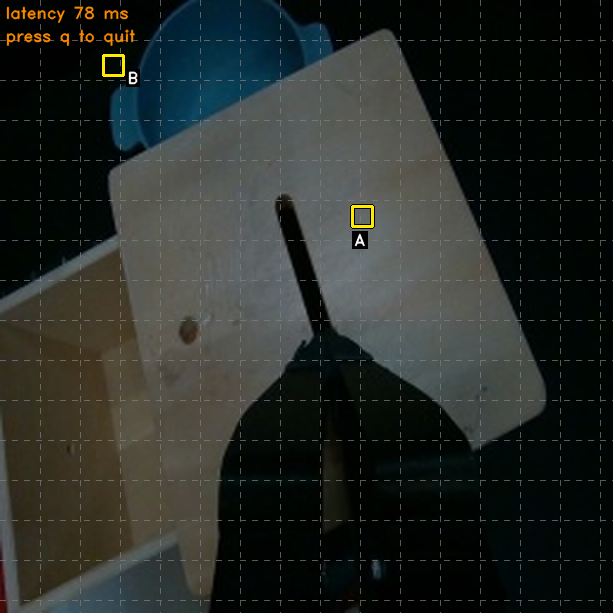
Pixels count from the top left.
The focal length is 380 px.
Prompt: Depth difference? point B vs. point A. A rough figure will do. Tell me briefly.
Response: How much farther point B is than point A from the camera: 6 inches.

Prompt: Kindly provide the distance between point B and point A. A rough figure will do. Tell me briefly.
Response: Straight-line distance, point B to point A: 11 inches.

